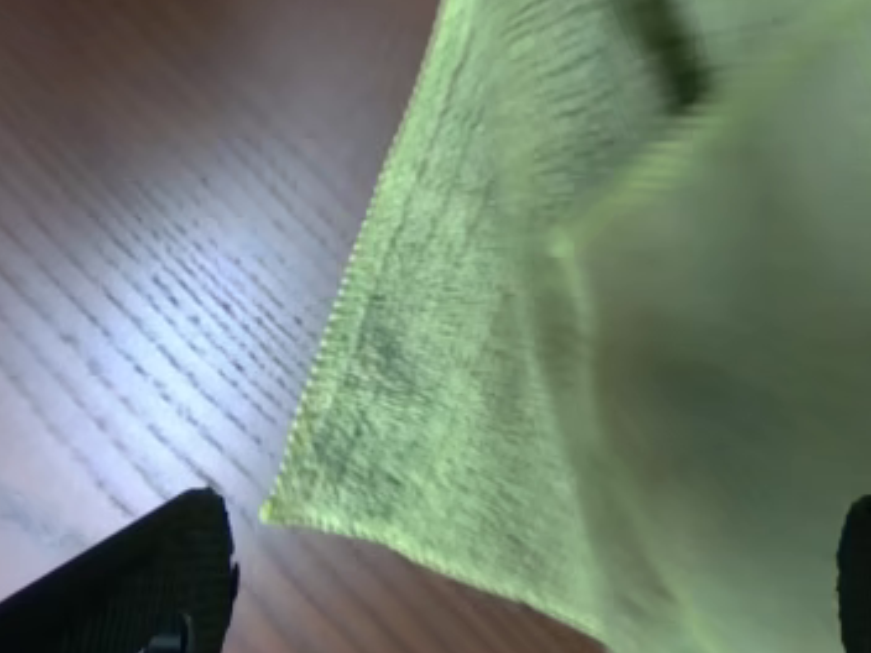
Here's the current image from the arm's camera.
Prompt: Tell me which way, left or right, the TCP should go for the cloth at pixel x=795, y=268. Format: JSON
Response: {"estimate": "right"}

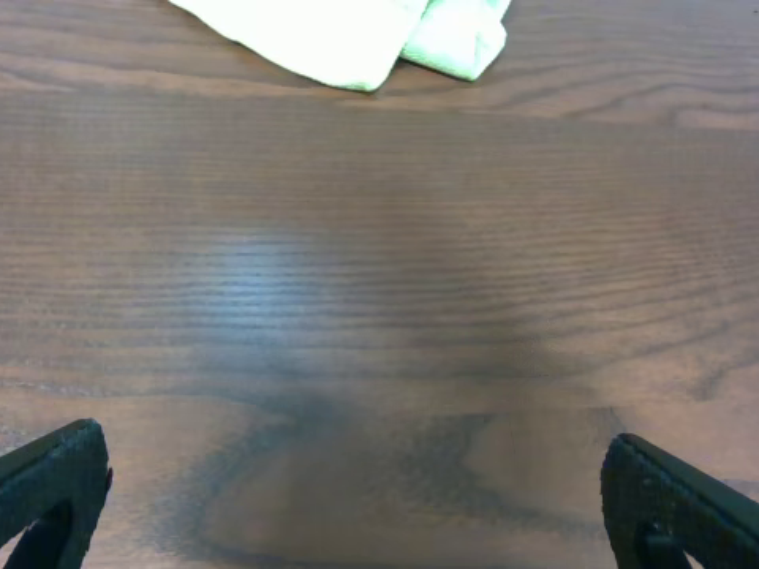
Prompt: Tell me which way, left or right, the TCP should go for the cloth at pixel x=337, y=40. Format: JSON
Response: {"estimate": "left"}

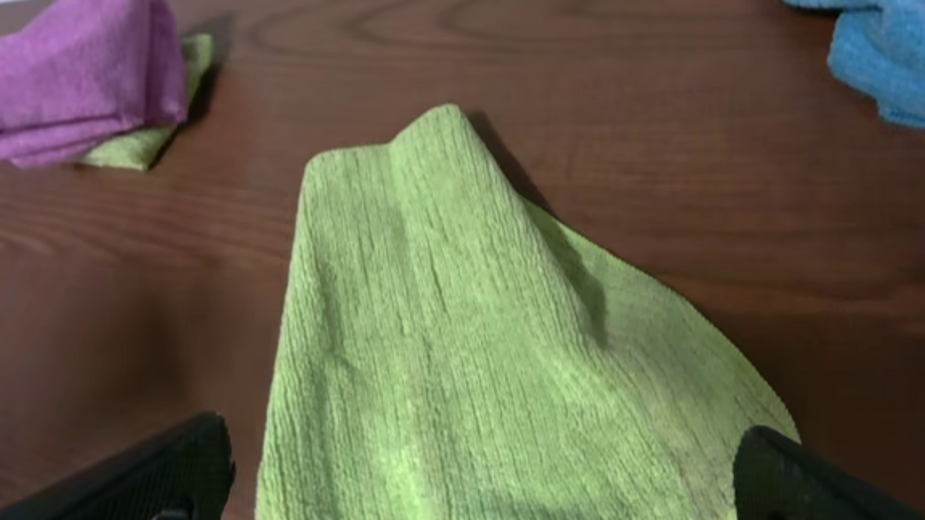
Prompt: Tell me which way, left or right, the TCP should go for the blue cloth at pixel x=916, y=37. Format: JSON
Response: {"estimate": "right"}

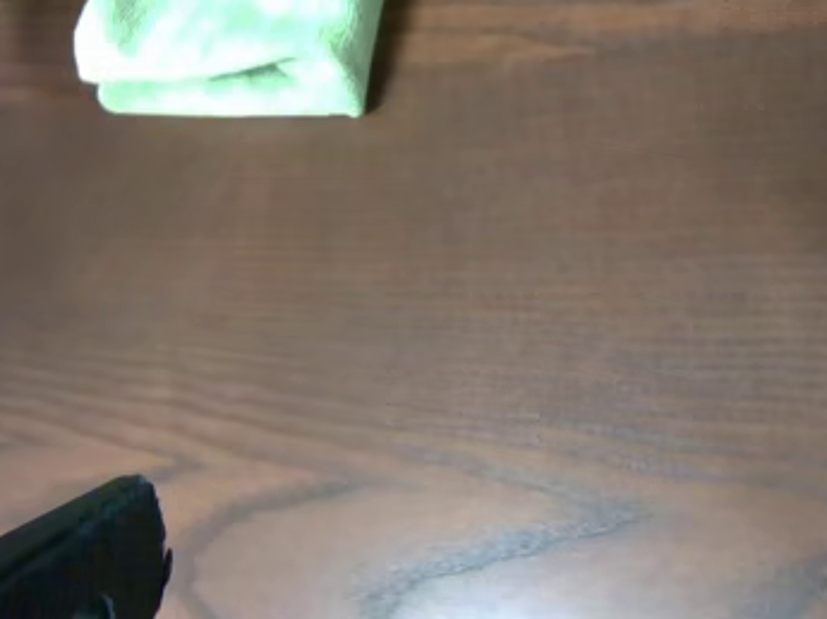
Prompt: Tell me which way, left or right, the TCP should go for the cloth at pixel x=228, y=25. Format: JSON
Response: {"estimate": "left"}

